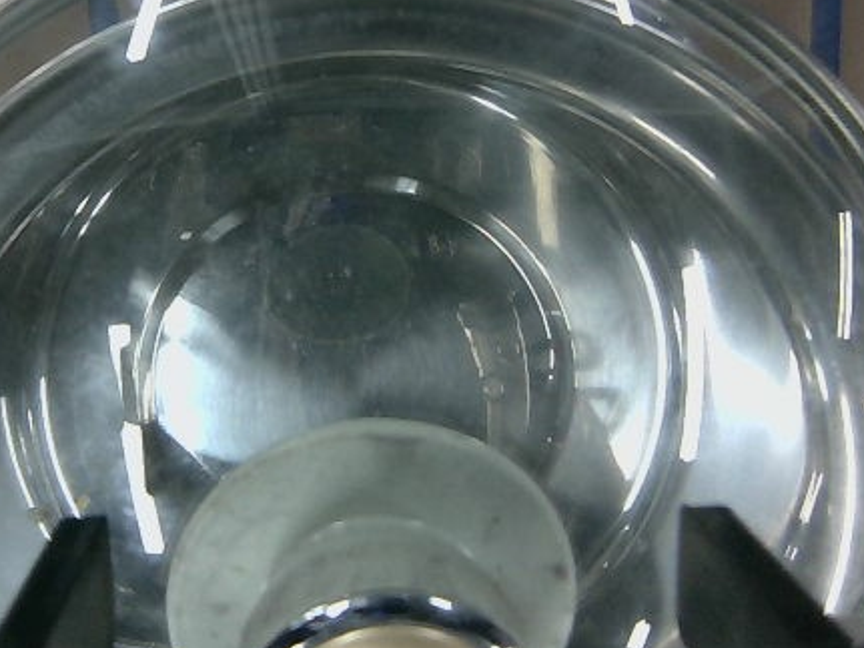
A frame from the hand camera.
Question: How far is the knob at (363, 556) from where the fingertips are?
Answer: 1.9 centimetres

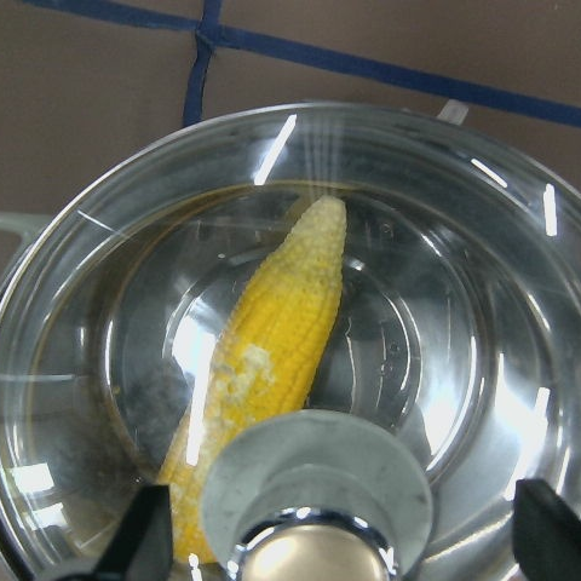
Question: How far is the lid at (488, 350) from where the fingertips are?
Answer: 12.9 centimetres

